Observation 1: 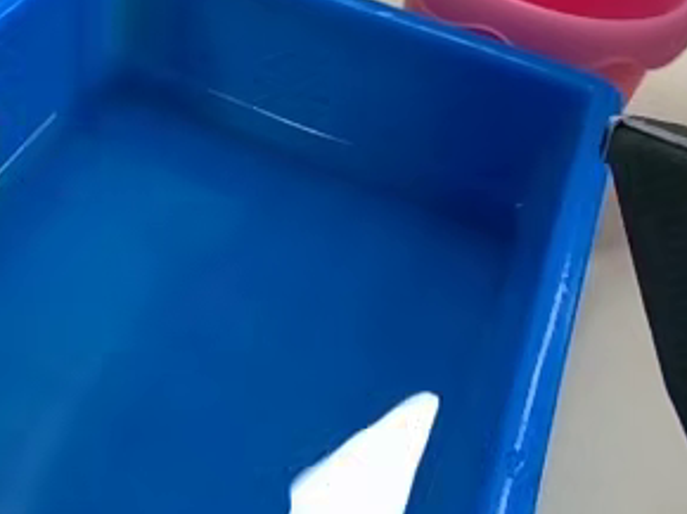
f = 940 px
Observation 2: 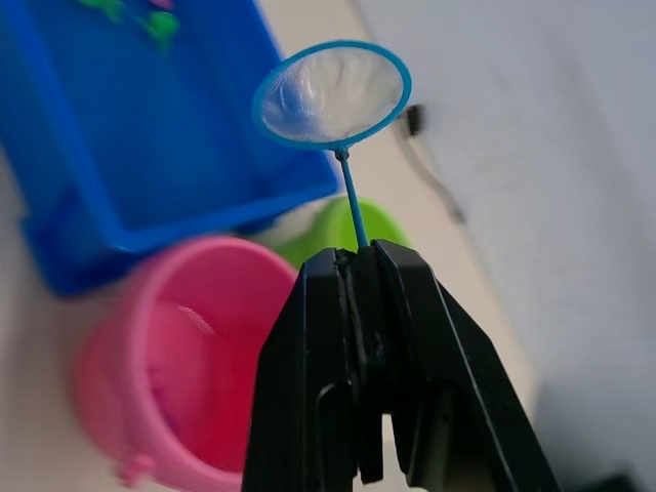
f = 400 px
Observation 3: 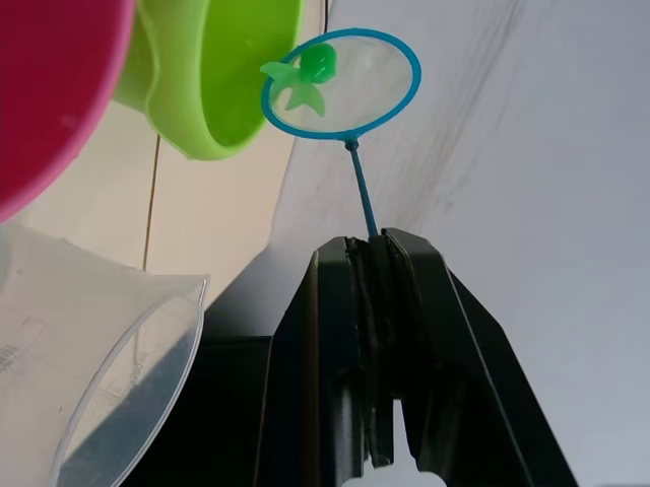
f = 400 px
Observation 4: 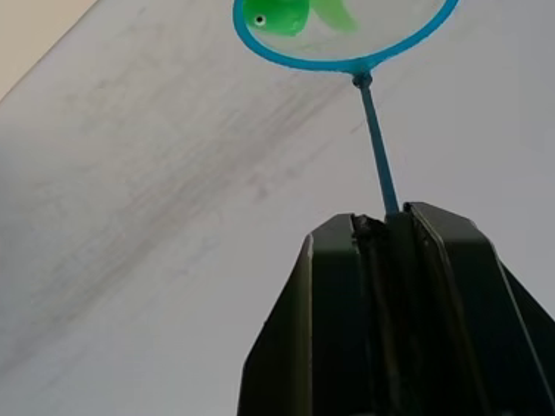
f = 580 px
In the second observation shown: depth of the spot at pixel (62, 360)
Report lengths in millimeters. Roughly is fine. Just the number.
211

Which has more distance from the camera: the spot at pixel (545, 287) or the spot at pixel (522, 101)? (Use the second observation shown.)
spot at pixel (545, 287)

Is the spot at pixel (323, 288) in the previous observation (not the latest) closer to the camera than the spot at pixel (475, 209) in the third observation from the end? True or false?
True

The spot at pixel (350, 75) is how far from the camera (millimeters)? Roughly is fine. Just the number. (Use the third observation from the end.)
191

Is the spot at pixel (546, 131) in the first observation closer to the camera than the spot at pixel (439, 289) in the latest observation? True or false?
False

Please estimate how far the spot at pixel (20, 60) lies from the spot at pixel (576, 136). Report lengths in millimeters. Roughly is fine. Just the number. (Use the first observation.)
184

